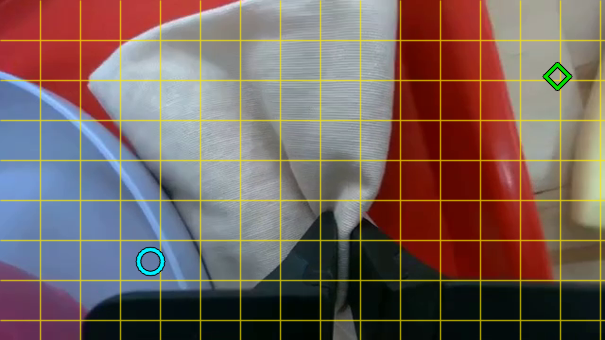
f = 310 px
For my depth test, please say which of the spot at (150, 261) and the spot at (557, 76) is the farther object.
The spot at (150, 261)
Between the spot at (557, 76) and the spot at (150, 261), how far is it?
6.2 inches
